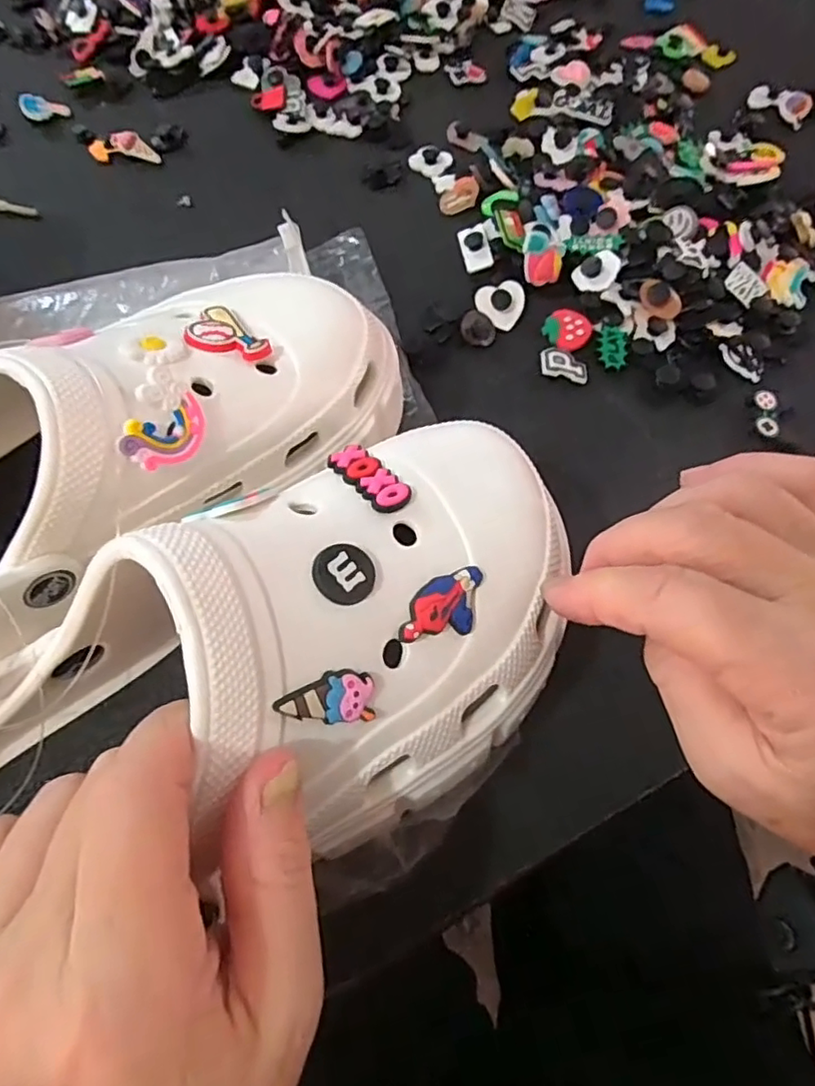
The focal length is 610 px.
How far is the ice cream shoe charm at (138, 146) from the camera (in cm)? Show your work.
Edges: (108, 141), (161, 157)
Physical size ~ 3.7 cm
Apparent size = sqrt((161 - 108)**2 + (157 - 141)**2) = 55 px
Depth = focal length * physical size / apparent size = 610 * 3.7 / 55 = 41.0 cm
